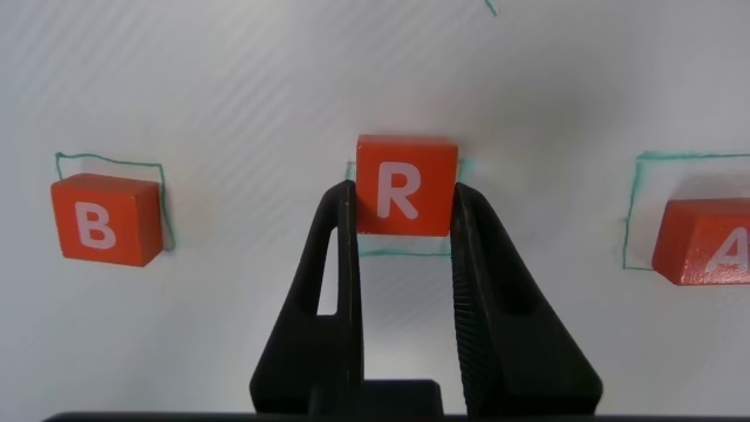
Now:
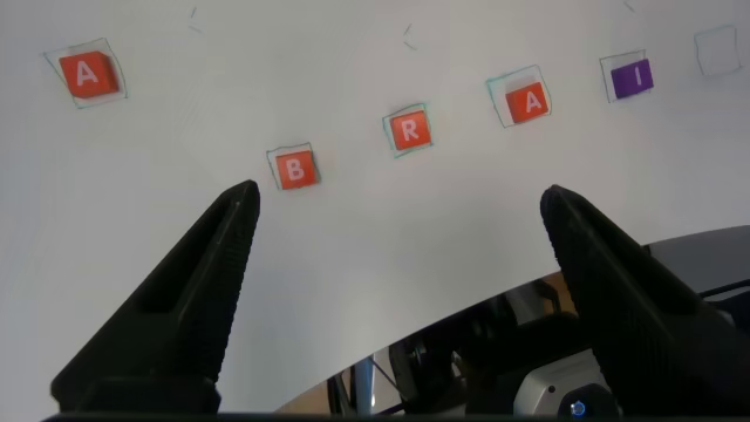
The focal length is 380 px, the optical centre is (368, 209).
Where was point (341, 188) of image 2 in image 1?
[216, 276]
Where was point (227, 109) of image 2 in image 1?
out of view
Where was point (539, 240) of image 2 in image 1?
out of view
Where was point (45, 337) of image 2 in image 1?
out of view
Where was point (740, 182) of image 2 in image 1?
out of view
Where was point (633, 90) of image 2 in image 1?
out of view
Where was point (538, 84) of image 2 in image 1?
out of view
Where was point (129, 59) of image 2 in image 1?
out of view
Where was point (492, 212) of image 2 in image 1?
hidden
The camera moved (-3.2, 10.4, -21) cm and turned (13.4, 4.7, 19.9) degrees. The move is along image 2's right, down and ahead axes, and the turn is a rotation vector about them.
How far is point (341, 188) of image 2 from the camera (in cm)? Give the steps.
Match in image 1: (216, 276)
Lens distortion: small
With the camera's turn undone = (216, 276) rotated by (-13.4, -4.7, -19.9) degrees = (216, 438)
Shift in y = 438 - 188 = 250 px
Pixels from centre = 438 - 209 = 229 px
Depth = (focal length * move down - pixels from centre * move ahead) / shift = (380 * 10.4 - 229 * (-21)) / 250 = (3952 - (-4809)) / 250 = 8761 / 250 = 35.0 cm
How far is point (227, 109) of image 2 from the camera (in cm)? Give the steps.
Match in image 1: out of view, so can't triangulate
Depth by eye ≈ 32.7 cm
